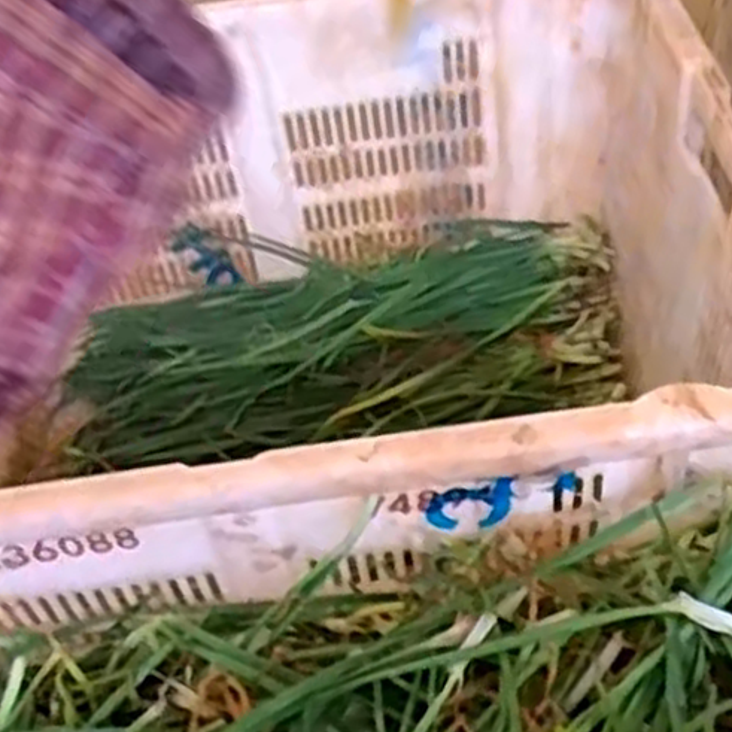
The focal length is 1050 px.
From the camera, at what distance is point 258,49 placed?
0.837m

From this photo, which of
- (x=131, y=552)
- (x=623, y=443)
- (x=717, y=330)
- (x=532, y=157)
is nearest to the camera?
(x=623, y=443)

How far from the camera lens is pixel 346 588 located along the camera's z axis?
62.0 cm

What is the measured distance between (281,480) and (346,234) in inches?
19.53

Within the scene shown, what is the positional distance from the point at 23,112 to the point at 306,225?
0.791m

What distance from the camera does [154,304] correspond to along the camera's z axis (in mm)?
1016

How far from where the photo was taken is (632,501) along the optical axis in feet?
1.918

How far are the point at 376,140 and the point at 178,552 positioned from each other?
0.454 m

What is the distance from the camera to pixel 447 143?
0.919 metres

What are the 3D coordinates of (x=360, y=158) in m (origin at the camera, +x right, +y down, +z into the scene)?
(-0.005, -0.184, 0.924)

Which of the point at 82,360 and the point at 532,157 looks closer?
the point at 532,157

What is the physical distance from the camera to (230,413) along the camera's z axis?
961 millimetres

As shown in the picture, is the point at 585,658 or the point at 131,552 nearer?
the point at 585,658

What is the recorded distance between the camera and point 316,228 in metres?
0.973

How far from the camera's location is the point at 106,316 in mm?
1008

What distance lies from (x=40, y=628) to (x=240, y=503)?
186 mm

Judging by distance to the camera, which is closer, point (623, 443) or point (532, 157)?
point (623, 443)

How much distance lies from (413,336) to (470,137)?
0.599ft

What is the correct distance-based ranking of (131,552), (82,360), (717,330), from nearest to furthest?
(131,552)
(717,330)
(82,360)

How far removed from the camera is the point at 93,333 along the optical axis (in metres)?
1.021

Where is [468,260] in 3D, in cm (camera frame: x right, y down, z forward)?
(9.5, -9.8, 96.9)

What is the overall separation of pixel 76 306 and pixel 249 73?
66.1 cm

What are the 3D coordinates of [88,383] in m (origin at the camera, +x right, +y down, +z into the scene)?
(-0.265, 0.017, 1.014)
